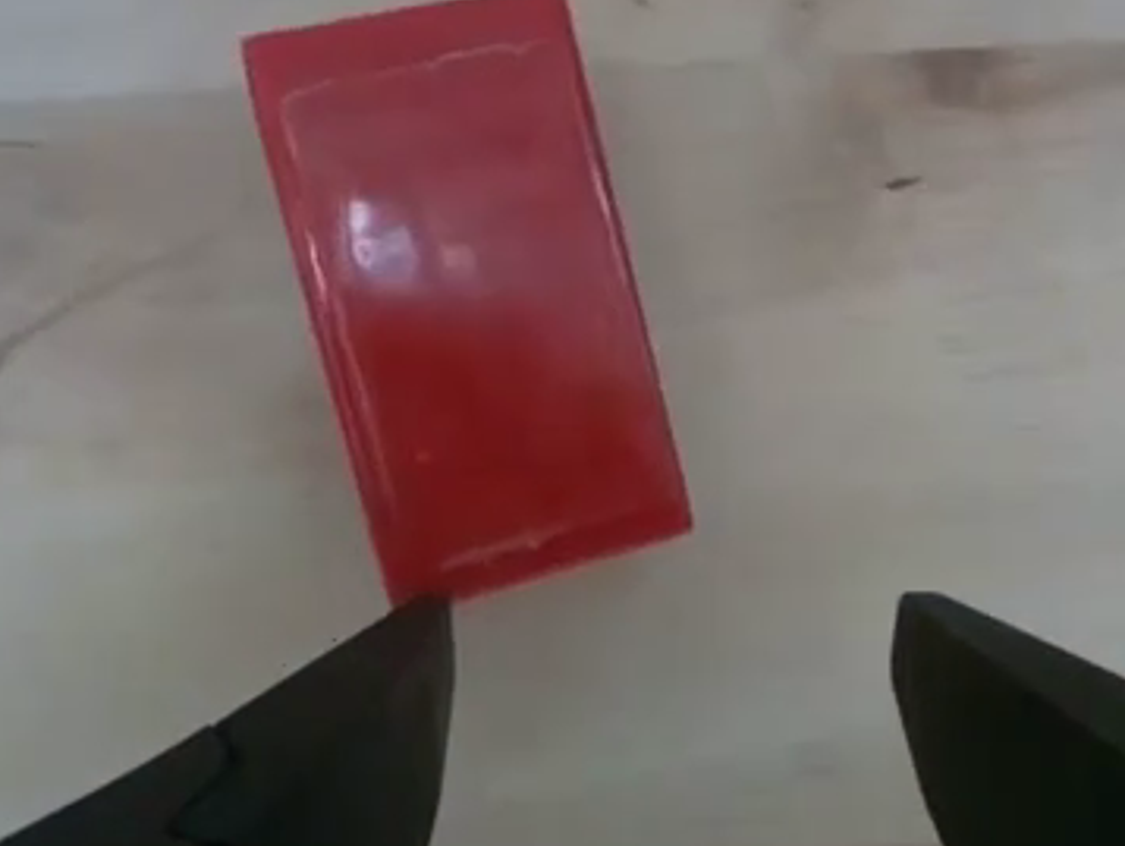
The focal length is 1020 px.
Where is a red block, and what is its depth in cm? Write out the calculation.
Position in the image: (422, 108)
Opposite edges: (399, 10), (540, 575)
Apparent size = sqrt((540 - 399)^2 + (575 - 10)^2) = 582 px
Real size: about 6.2 cm
Depth = focal length * real size / apparent size = 1020 * 6.2 / 582 = 10.9 cm
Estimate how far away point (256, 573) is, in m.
0.12
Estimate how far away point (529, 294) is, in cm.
11.3
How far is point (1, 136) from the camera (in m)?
0.12
